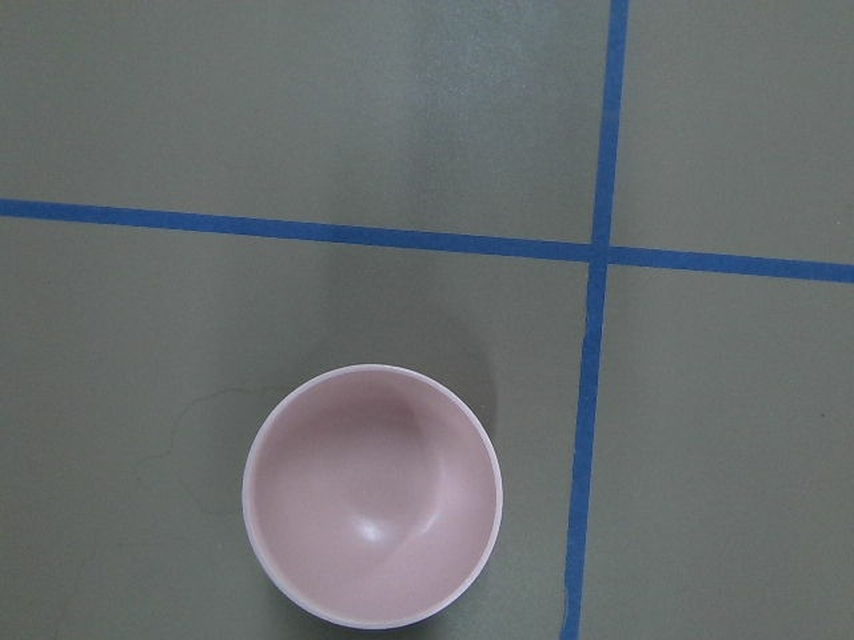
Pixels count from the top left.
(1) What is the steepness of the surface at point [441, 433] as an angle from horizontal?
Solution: 59 deg
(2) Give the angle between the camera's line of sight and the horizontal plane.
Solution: 87 deg
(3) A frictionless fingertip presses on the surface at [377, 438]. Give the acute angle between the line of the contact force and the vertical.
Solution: 6 deg
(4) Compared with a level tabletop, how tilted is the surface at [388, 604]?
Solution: 80 deg
